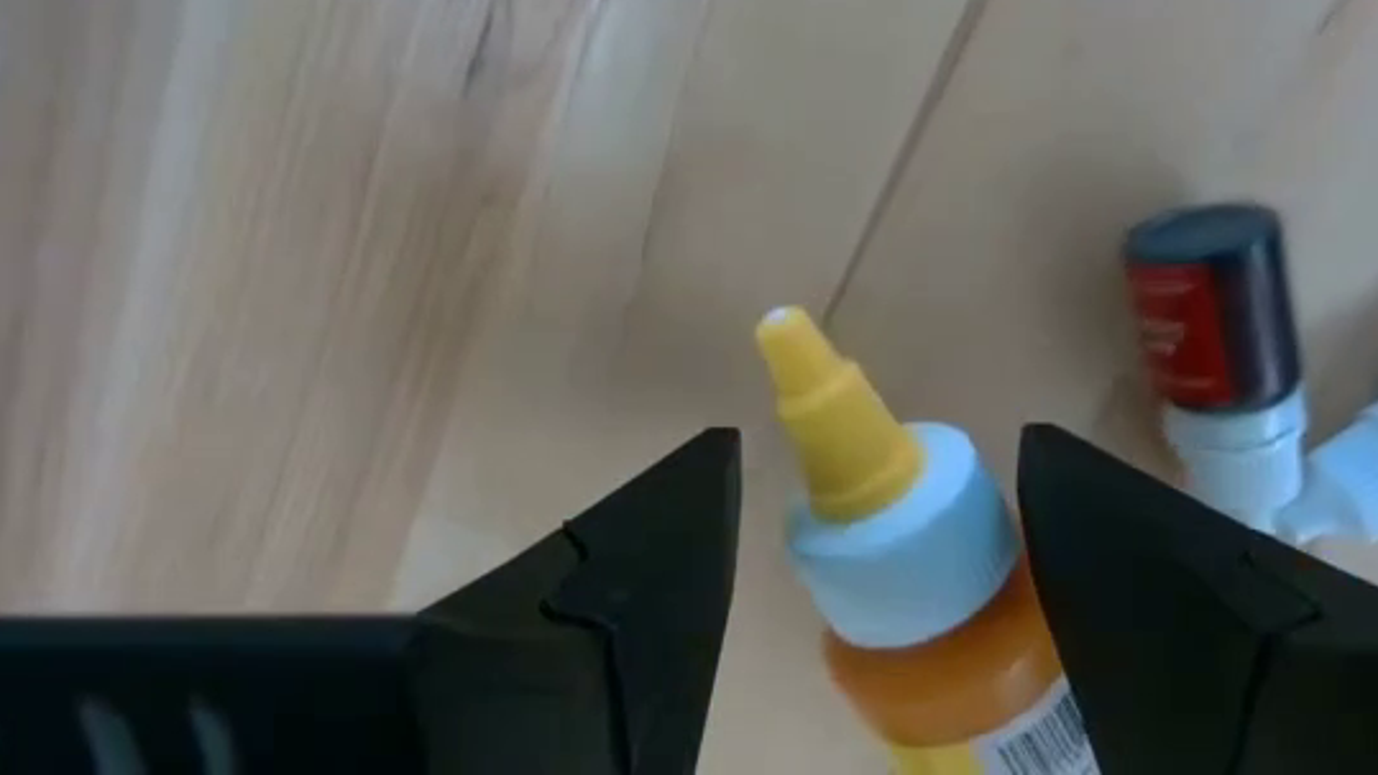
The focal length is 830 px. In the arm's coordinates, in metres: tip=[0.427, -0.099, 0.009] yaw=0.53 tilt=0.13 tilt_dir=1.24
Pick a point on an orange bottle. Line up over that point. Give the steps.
Orange bottle: at (921, 584)
Going straight down, the gripper lands at: (887, 467)
Gap right in the picture ≈ 0.003 m
Gap up in the picture ≈ -0.010 m
Picture right, in the arm's axes = (cos(yaw), sin(yaw)) = (cos(0.53), sin(0.53)) = (0.863, 0.506)
Picture up, in the arm's axes = (-sin(yaw), cos(yaw)) = (-0.506, 0.863)
Move = gap right × picture right + gap up × picture up = 0.003 × (0.863, 0.506) + (-0.010) × (-0.506, 0.863) = (0.008, -0.007) m
Target = tip + move = (0.427, -0.099) + (0.008, -0.007) = (0.435, -0.106) m
Distance to move = √(0.008² + (-0.007)²) = 0.011 m
Lined up already (within 0.02 m)? 0.011 < 0.02, so yes
